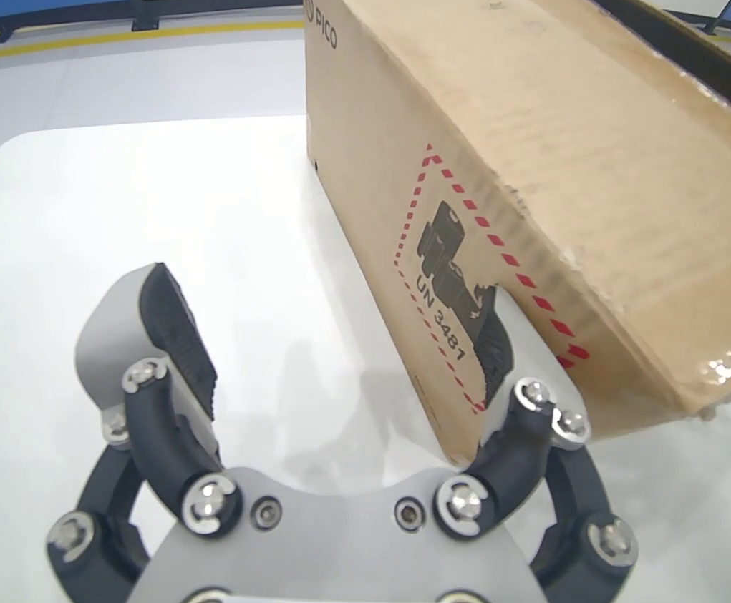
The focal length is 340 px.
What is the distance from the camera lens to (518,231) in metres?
0.102

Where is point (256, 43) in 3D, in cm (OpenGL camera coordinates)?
(-55.6, 133.1, -158.8)

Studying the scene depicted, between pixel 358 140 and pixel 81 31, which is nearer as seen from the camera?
pixel 358 140

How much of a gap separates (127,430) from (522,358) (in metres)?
0.097

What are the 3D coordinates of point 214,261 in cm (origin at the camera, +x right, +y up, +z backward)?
(-12.1, 3.2, -26.5)

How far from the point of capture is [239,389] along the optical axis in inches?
8.79

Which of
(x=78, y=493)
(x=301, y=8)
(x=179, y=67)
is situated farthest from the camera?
(x=301, y=8)

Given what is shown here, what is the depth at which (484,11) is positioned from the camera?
0.141m

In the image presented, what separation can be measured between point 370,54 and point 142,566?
0.189 meters

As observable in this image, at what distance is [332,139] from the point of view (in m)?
0.236

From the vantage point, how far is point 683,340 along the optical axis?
89 millimetres

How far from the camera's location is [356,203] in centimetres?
23.7

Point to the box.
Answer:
[517, 146]

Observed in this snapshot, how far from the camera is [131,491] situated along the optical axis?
0.256ft

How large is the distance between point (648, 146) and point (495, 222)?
5.6cm

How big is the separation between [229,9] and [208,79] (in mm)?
639

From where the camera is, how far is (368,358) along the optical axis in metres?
0.245

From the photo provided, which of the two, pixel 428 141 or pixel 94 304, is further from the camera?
pixel 94 304
